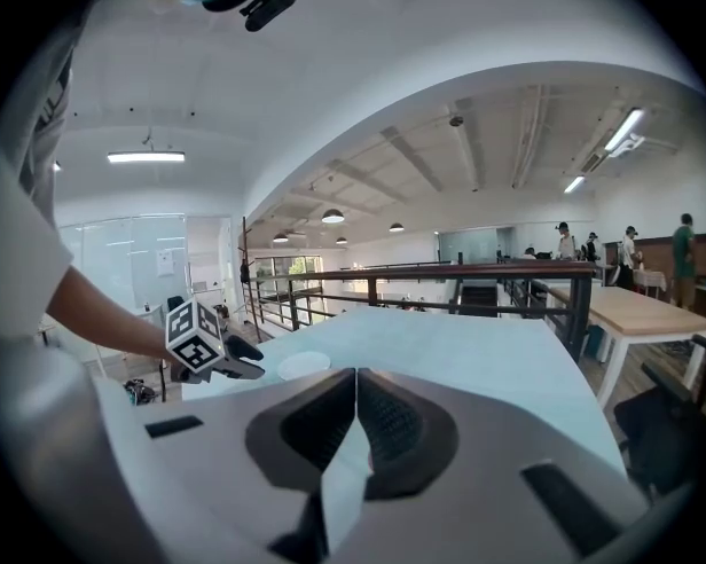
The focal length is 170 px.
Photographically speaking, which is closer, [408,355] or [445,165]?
[408,355]

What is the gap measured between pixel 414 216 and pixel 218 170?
595.2 centimetres

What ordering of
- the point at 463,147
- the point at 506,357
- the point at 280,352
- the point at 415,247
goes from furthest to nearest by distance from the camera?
the point at 415,247 → the point at 463,147 → the point at 280,352 → the point at 506,357

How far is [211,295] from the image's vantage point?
3.951 meters

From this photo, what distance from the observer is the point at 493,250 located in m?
4.889

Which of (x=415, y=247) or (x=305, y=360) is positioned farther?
(x=415, y=247)

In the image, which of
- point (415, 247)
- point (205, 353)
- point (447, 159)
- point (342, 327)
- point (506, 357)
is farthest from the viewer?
point (415, 247)

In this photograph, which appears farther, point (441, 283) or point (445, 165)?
point (441, 283)

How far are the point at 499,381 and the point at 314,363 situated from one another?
485 millimetres

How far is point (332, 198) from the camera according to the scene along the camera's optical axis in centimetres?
509.4

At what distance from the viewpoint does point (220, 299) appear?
414.7cm

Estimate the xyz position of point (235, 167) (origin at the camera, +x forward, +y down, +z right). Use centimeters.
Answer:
(297.9, -247.6, -255.7)

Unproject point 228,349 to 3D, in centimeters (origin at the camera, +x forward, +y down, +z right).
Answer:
(27.2, 12.4, -23.1)

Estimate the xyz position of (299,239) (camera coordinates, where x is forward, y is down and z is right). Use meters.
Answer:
(5.743, -1.475, -1.827)

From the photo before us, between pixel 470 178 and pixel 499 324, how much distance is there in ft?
18.004

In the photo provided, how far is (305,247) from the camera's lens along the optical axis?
5.831 metres

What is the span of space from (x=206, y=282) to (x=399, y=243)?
240.07 inches

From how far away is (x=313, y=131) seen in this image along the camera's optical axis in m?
1.398

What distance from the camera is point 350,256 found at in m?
6.266

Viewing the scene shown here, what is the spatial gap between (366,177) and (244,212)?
11.047ft

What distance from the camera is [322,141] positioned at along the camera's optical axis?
1.313 m

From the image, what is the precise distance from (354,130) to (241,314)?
376.7 cm

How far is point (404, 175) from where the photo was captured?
4.567m
